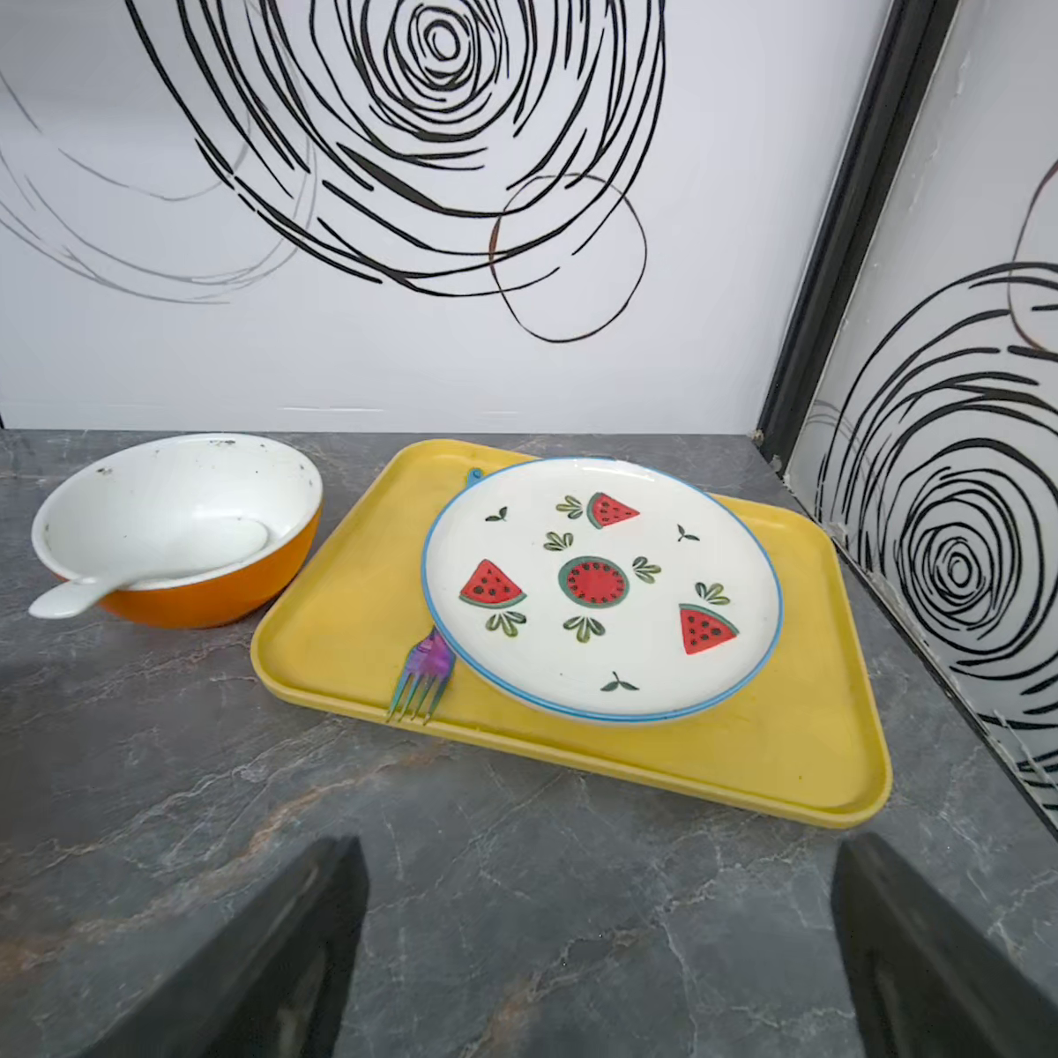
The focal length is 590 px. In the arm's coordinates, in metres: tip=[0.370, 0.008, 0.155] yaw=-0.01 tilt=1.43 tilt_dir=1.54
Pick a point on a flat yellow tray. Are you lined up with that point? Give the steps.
Flat yellow tray: pixel (794, 762)
Spot straight below the gripper: below the picture
Error right in the picture ~ 0.107 m
Error up in the picture ~ 0.124 m
Picture right, in the arm's axes = (cos(yaw), sin(yaw)) = (cos(-0.01), sin(-0.01)) = (1.000, -0.010)
Picture up, in the arm's axes = (-sin(yaw), cos(yaw)) = (0.010, 1.000)
Move = error right * picture right + error up * picture up = 0.107 * (1.000, -0.010) + 0.124 * (0.010, 1.000) = (0.108, 0.123) m
Goal = tip + move = (0.370, 0.008) + (0.108, 0.123) = (0.478, 0.131) m
Distance to move = sqrt(0.108**2 + 0.123**2) = 0.164 m
Lined up (within 0.02 m)? 0.164 >= 0.02, so no
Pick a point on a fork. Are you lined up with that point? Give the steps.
Fork: pixel (421, 677)
Spot straight below the gripper: below the picture
Error right in the picture ~ -0.074 m
Error up in the picture ~ 0.148 m
Picture right, in the arm's axes = (cos(yaw), sin(yaw)) = (cos(-0.01), sin(-0.01)) = (1.000, -0.010)
Picture up, in the arm's axes = (-sin(yaw), cos(yaw)) = (0.010, 1.000)
Move = error right * picture right + error up * picture up = -0.074 * (1.000, -0.010) + 0.148 * (0.010, 1.000) = (-0.073, 0.149) m
Goal = tip + move = (0.370, 0.008) + (-0.073, 0.149) = (0.297, 0.157) m
Distance to move = sqrt((-0.073)**2 + 0.149**2) = 0.166 m
Lined up (within 0.02 m)? 0.166 >= 0.02, so no
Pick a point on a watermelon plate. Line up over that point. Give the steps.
Watermelon plate: pixel (598, 587)
Spot straight below the gripper: below the picture
Error right in the picture ~ 0.011 m
Error up in the picture ~ 0.215 m
Picture right, in the arm's axes = (cos(yaw), sin(yaw)) = (cos(-0.01), sin(-0.01)) = (1.000, -0.010)
Picture up, in the arm's axes = (-sin(yaw), cos(yaw)) = (0.010, 1.000)
Move = error right * picture right + error up * picture up = 0.011 * (1.000, -0.010) + 0.215 * (0.010, 1.000) = (0.013, 0.215) m
Goal = tip + move = (0.370, 0.008) + (0.013, 0.215) = (0.383, 0.223) m
Distance to move = sqrt(0.013**2 + 0.215**2) = 0.215 m
Lined up before the move (within 0.02 m)? 0.215 >= 0.02, so no
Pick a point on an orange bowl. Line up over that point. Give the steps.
Orange bowl: pixel (161, 489)
Spot straight below the gripper: below the picture
Error right in the picture ~ -0.226 m
Error up in the picture ~ 0.219 m
Picture right, in the arm's axes = (cos(yaw), sin(yaw)) = (cos(-0.01), sin(-0.01)) = (1.000, -0.010)
Picture up, in the arm's axes = (-sin(yaw), cos(yaw)) = (0.010, 1.000)
Move = error right * picture right + error up * picture up = -0.226 * (1.000, -0.010) + 0.219 * (0.010, 1.000) = (-0.224, 0.221) m
Goal = tip + move = (0.370, 0.008) + (-0.224, 0.221) = (0.146, 0.229) m
Distance to move = sqrt((-0.224)**2 + 0.221**2) = 0.315 m
Lined up before the move (within 0.02 m)? 0.315 >= 0.02, so no
